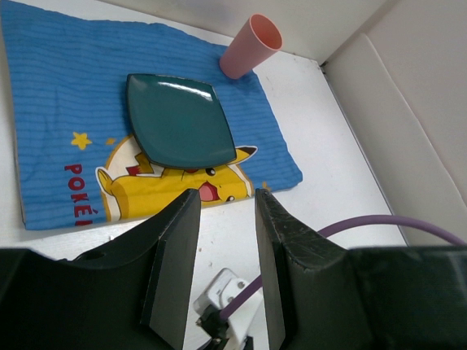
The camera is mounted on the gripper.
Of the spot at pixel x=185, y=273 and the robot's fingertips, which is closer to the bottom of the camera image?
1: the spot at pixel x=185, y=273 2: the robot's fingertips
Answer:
1: the spot at pixel x=185, y=273
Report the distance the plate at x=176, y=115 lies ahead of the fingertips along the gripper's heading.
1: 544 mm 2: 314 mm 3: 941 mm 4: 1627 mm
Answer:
2: 314 mm
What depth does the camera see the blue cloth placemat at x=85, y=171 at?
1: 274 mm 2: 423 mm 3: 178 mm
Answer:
2: 423 mm
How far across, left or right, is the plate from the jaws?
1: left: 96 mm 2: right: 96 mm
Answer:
1: left: 96 mm
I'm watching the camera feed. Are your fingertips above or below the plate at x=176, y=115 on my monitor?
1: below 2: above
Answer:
1: below
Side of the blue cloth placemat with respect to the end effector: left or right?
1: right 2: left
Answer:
2: left
